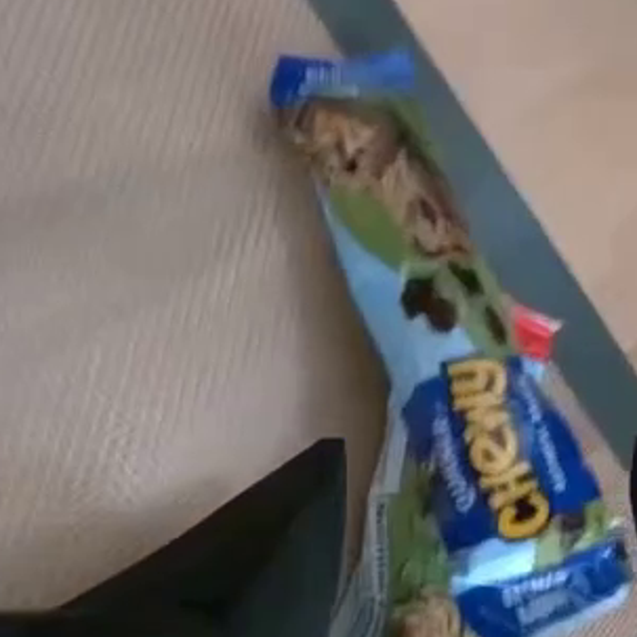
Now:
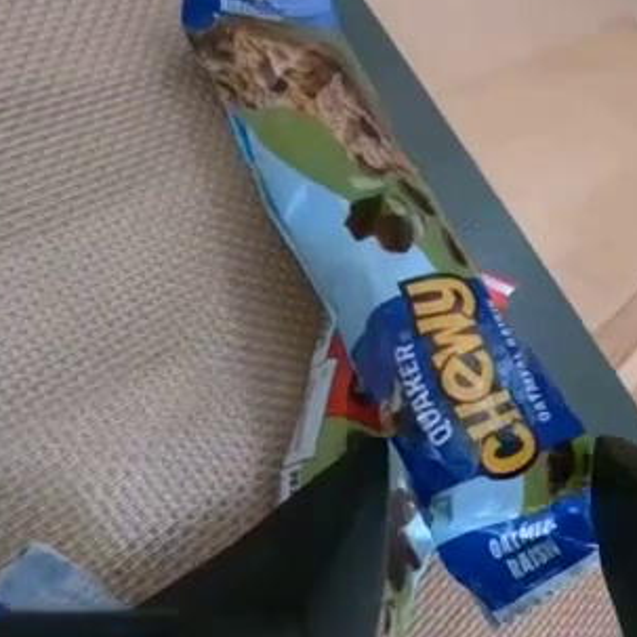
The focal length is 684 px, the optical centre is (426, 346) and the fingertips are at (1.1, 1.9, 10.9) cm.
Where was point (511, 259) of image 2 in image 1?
[549, 288]
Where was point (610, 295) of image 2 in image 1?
out of view
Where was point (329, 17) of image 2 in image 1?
[398, 82]
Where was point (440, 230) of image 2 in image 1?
[483, 308]
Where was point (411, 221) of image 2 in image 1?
[456, 304]
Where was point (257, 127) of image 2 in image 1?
[330, 199]
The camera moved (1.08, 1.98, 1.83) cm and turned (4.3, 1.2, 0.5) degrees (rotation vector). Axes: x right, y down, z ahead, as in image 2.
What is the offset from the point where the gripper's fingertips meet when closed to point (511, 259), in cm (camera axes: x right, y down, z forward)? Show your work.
Match in image 1: (549, 288)
Lens distortion: small
With the camera's turn undone = (549, 288) rotated by (-4.3, -1.2, -0.5) degrees = (534, 339)
Parallax in y = 339 - 259 = 80 px
Pixels from centre = 339 - 346 = -7 px
Depth = (focal length * move down - pixels from centre * move ahead) / parallax = (684 * 1.98 - (-7) * 1.83) / 80 = (1354.32 - (-12.81)) / 80 = 1367.13 / 80 = 17.1 cm
Right of the camera = (x - centre x) * depth / focal length = (511 - 426) * 17.1 / 684 = 2.1 cm
Down from the camera = (y - centre y) * depth / focal length = (259 - 346) * 17.1 / 684 = -2.2 cm
From the fingertips = (right, down, depth) - fingertips = (2.1, -2.2, 17.1) - (1.1, 1.9, 10.9) = (1.0, -4.1, 6.2) cm
Between the fingers? no
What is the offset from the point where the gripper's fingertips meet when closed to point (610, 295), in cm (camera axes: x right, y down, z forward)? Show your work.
Match in image 1: out of view, so can't triangulate
Depth ≈ 19.6 cm
Right of the camera = (x - centre x) * depth / focal length = (610 - 426) * 19.6 / 684 = 5.3 cm
Down from the camera = (y - centre y) * depth / focal length = (295 - 346) * 19.6 / 684 = -1.5 cm
From the fingertips = (right, down, depth) - fingertips = (5.3, -1.5, 19.6) - (1.1, 1.9, 10.9) = (4.2, -3.4, 8.7) cm
Between the fingers? no
